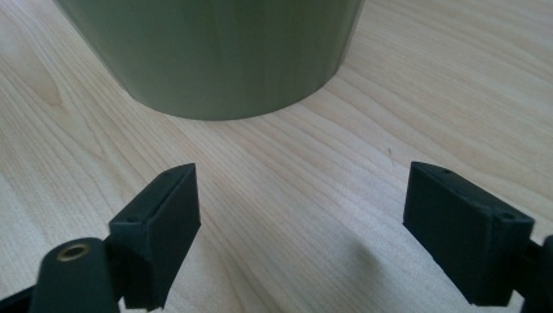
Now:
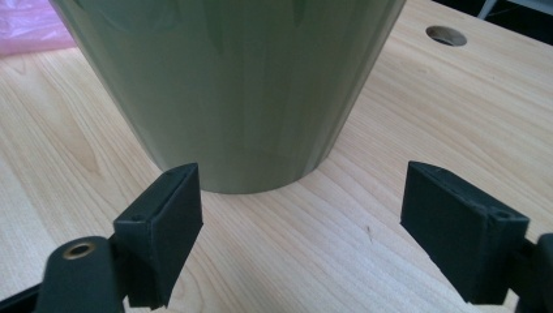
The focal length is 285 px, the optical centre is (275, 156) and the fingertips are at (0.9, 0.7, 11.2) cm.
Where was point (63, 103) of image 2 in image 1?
[21, 35]
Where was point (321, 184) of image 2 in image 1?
[328, 104]
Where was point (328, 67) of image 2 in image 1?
out of view
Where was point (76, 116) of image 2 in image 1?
[36, 48]
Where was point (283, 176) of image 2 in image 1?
[279, 102]
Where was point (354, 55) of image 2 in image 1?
out of view
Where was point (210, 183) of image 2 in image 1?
[192, 114]
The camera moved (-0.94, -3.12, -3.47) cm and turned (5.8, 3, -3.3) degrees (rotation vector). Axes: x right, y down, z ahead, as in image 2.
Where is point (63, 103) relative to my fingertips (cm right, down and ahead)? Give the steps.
In image 1: (21, 35)
Lens distortion: small
Without the rotation = (21, 35) rotated by (-5.8, -3, 3.3) degrees = (11, 48)
Shift in y = 48 − 103 = -55 px
Pixels from centre = 48 − 156 = -108 px
Depth = (focal length × move down − pixels from centre × move ahead) ÷ shift = (285 × (-3.12) − (-108) × (-3.47)) ÷ (-55) = (-889.2 − 374.76) ÷ (-55) = -1263.96 ÷ (-55) = 23.0 cm
Right of the camera ≈ -17.4 cm
Down from the camera ≈ -4.3 cm
Offset = (right, down, depth) − fingertips = (-17.4, -4.3, 23.0) − (0.9, 0.7, 11.2) = (-18.3, -5.0, 11.8) cm
Would the fingertips close on that exact spot? no
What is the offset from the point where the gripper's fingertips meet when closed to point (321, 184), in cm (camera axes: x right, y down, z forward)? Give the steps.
In image 1: (328, 104)
Lens distortion: small
Without the rotation = (328, 104) rotated by (-5.8, -3, 3.3) degrees = (314, 136)
Shift in y = 136 − 184 = -48 px
Pixels from centre = 136 − 156 = -20 px
Depth = (focal length × move down − pixels from centre × move ahead) ÷ shift = (285 × (-3.12) − (-20) × (-3.47)) ÷ (-48) = (-889.2 − 69.4) ÷ (-48) = -958.6 ÷ (-48) = 20.0 cm
Right of the camera = (x − centre x) × depth ÷ focal length = (321 − 275) × 20.0 ÷ 285 = 3.2 cm
Down from the camera = (y − centre y) × depth ÷ focal length = (184 − 156) × 20.0 ÷ 285 = 2.0 cm
Offset = (right, down, depth) − fingertips = (3.2, 2.0, 20.0) − (0.9, 0.7, 11.2) = (2.3, 1.3, 8.8) cm
Would the fingertips close on that exact spot? no
